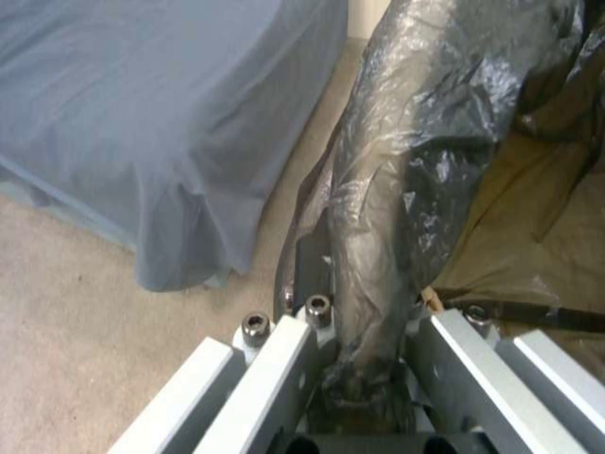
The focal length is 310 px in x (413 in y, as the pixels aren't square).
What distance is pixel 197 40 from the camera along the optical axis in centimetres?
45.7

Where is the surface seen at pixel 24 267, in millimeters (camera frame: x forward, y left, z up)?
(667, 601, -57)

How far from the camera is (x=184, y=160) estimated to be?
36.0 cm

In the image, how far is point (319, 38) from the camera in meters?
0.635

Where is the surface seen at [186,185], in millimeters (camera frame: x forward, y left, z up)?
(365, 136, 41)

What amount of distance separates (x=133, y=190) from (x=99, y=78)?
0.151 metres

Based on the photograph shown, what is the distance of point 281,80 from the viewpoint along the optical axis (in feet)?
1.678

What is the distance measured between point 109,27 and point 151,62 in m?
0.147

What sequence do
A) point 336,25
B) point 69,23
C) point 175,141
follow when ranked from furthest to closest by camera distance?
point 336,25 → point 69,23 → point 175,141

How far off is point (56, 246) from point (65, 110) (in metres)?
0.418

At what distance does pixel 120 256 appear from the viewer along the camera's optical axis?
2.157 feet

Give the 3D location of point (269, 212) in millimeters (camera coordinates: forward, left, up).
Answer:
(677, 72, 32)

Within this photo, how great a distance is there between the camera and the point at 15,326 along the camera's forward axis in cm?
59.4

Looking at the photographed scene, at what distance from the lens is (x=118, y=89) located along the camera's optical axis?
1.322 feet

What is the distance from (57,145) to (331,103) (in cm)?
63.5

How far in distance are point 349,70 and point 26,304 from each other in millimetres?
896

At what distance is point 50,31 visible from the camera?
503mm

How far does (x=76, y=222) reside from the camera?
705 millimetres

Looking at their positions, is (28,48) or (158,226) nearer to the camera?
(158,226)

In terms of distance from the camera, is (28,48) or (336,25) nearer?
(28,48)

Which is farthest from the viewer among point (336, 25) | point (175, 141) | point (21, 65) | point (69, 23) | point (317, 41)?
point (336, 25)

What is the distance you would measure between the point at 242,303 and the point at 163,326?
147 millimetres
